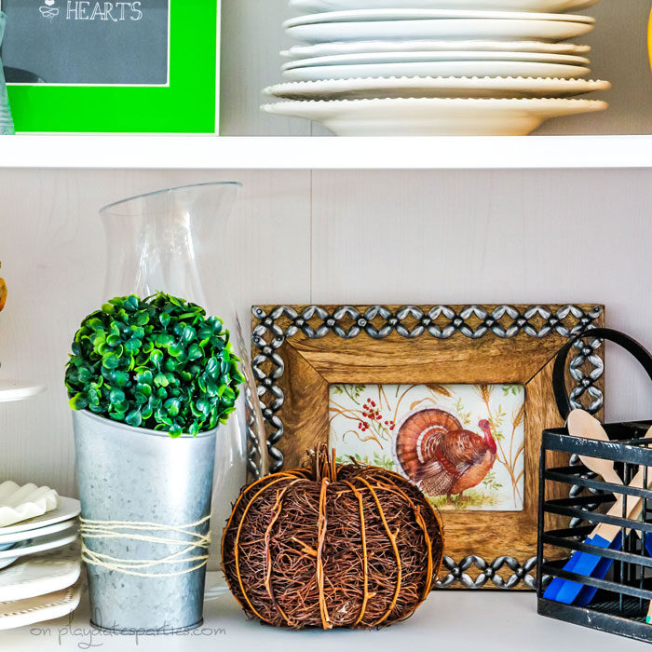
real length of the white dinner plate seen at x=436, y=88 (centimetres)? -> 26.7cm.
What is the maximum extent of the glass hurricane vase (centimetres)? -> 33.4cm.
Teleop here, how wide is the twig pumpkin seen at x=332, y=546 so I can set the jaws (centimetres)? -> 16.7cm.
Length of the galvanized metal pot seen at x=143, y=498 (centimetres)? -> 15.8cm.
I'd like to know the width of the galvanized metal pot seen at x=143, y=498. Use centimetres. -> 9.6cm.
